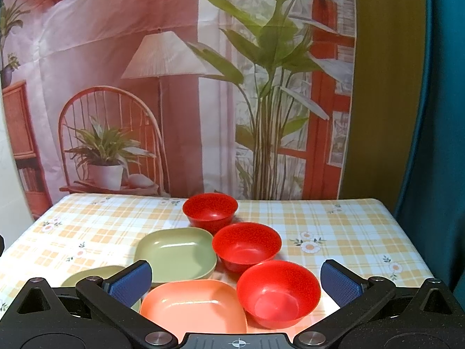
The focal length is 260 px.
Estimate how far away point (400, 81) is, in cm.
58.6
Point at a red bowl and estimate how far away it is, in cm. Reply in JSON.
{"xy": [280, 292], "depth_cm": 39.5}
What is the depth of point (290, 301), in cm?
37.9
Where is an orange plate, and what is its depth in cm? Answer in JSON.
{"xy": [200, 305], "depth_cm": 38.0}
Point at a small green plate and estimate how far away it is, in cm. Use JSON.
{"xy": [177, 255], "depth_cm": 48.7}
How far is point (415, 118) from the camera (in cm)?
63.5
